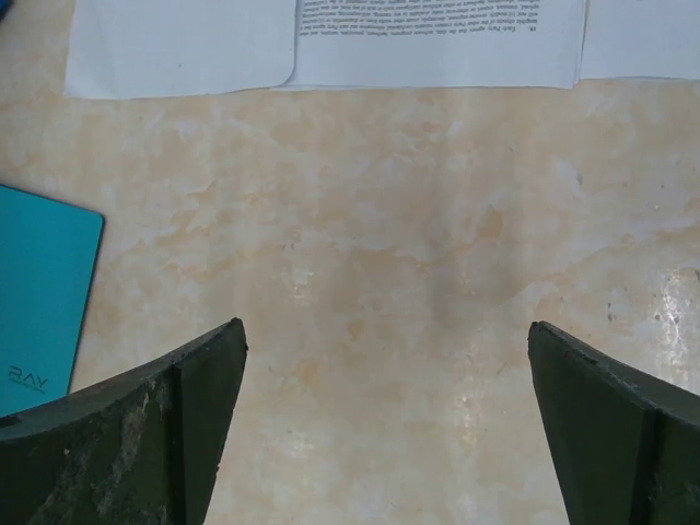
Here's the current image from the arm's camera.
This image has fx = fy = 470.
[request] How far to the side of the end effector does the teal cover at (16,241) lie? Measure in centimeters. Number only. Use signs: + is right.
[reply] -32.3
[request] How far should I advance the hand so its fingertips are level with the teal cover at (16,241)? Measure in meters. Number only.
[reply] 0.195
